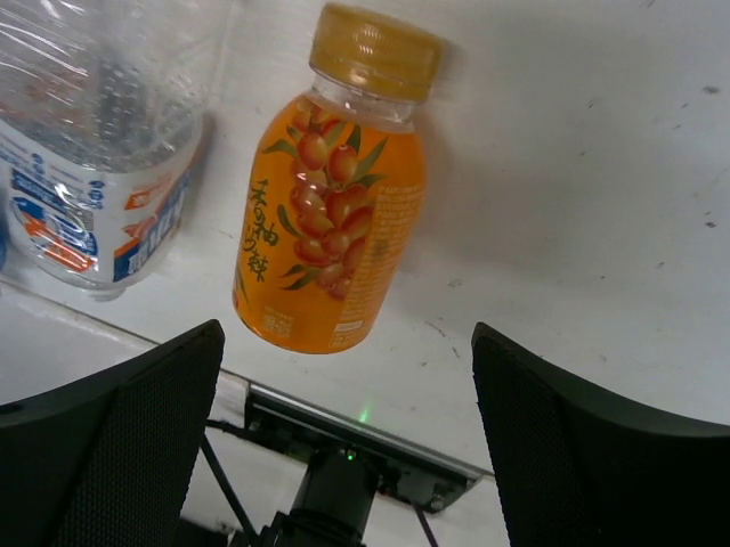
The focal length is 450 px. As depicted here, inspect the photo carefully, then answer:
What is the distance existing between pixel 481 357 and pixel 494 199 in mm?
81

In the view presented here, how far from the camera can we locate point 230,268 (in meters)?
0.272

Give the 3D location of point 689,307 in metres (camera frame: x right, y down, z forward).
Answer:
(0.143, 0.012, 0.195)

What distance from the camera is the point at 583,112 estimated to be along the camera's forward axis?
155 mm

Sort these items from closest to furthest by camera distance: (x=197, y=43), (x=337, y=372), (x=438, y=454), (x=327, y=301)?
1. (x=327, y=301)
2. (x=197, y=43)
3. (x=337, y=372)
4. (x=438, y=454)

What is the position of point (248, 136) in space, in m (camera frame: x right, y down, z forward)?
(-0.054, -0.066, 0.203)

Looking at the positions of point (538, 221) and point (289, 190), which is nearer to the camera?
point (289, 190)

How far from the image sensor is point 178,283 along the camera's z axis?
301 millimetres

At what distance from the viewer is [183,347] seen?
118mm

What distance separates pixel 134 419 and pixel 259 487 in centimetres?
52.5

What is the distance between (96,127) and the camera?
0.155 metres

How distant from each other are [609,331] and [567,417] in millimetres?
165

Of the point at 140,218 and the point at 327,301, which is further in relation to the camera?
the point at 140,218

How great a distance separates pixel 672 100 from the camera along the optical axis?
0.474ft

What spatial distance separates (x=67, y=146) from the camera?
0.502 ft

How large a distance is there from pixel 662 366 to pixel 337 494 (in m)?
0.244

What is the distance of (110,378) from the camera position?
9.4 cm

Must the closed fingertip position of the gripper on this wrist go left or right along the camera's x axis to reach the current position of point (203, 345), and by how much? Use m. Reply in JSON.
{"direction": "left", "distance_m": 0.041}

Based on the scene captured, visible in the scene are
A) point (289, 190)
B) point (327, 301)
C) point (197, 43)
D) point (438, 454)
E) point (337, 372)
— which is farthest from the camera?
point (438, 454)

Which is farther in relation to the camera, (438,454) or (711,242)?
(438,454)

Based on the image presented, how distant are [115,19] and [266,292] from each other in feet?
0.437

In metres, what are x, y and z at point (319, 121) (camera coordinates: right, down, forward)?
(-0.014, -0.048, 0.134)

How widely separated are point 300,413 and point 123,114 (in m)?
0.276

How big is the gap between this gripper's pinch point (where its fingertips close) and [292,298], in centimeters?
2.3

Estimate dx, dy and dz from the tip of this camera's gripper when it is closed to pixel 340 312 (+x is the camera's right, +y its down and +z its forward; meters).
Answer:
(-0.003, -0.005, 0.014)

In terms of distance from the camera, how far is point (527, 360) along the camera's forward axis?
107mm

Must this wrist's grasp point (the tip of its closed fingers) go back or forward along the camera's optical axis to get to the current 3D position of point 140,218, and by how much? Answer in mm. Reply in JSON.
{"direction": "forward", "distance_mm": 34}
